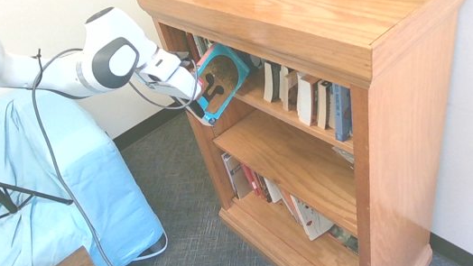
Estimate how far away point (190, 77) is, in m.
0.797
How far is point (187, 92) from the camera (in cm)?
79.2
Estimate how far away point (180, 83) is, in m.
0.782
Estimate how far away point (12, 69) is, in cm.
63.1
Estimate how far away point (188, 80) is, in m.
0.793
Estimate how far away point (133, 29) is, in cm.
74.7
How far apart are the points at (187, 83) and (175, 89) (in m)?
0.046
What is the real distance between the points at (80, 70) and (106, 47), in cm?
6.5
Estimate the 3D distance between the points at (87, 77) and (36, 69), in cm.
9.7
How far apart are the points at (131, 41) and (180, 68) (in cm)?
11.5
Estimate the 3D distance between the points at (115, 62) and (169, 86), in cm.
15.9
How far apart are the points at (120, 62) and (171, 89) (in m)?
0.161
